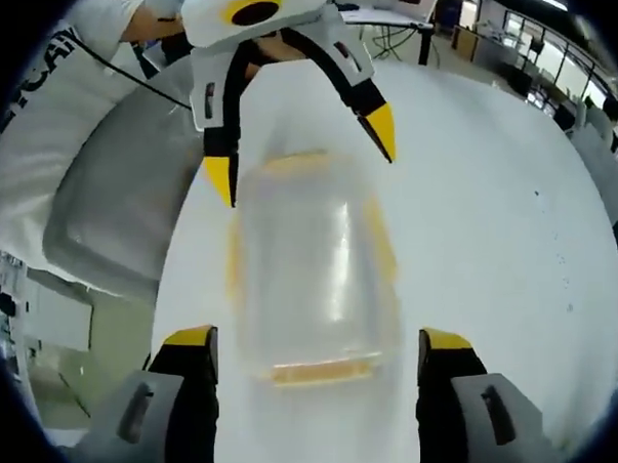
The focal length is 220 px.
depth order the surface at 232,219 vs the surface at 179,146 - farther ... the surface at 179,146
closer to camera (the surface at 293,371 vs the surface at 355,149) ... the surface at 293,371
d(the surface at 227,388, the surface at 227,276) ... 12.1 cm
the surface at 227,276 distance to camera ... 21.8 cm
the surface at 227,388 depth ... 16.3 cm
